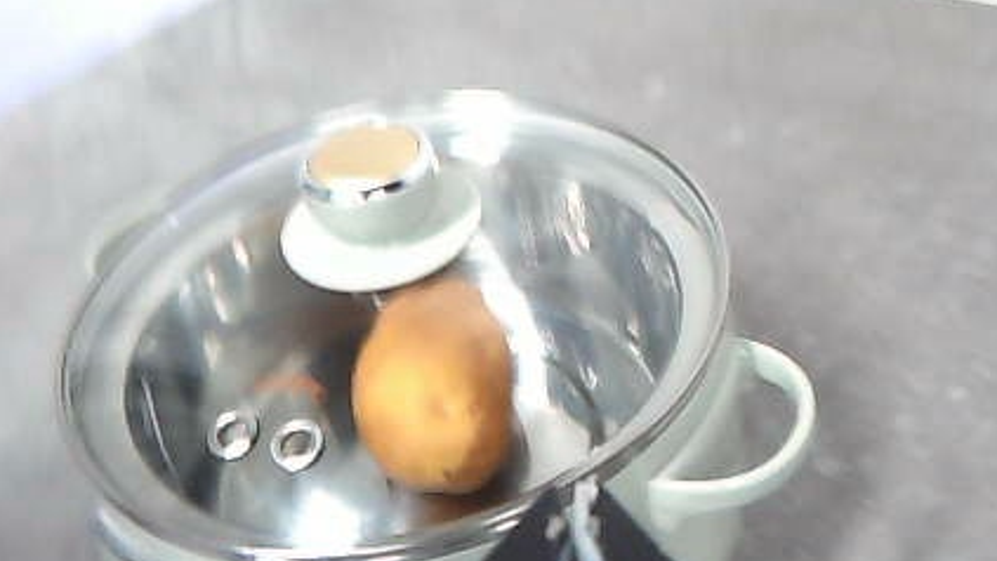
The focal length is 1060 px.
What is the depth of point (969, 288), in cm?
55.0
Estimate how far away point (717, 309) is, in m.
0.357
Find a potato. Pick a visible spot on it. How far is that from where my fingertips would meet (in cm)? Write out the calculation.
Where the fingertips would meet: pixel (574, 512), depth ~ 13.4 cm
Potato: pixel (432, 380), depth ~ 39.8 cm
Ahead = object depth - fingertip depth = 39.8 - 13.4 = 26.4 cm
Right of the fingertips ~ -5.3 cm
Down from the fingertips ~ 0.1 cm
Straight-line distance = sqrt(ahead**2 + right**2 + down**2) = sqrt(26.4**2 + (-5.3)**2 + 0.1**2) = 26.9 cm
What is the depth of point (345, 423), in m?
0.457
